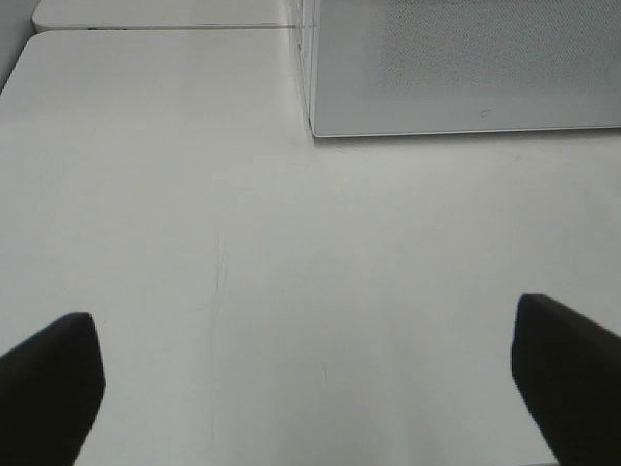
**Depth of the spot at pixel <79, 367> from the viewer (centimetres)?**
Close to 11.1cm.

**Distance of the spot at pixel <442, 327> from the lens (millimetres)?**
Somewhere near 407mm.

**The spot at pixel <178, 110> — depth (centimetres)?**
Around 58.1cm.

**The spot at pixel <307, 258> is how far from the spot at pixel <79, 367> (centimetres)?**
approx 34.1cm

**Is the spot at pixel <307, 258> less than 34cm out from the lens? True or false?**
False.

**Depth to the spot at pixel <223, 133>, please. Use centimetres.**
Approximately 55.6cm.

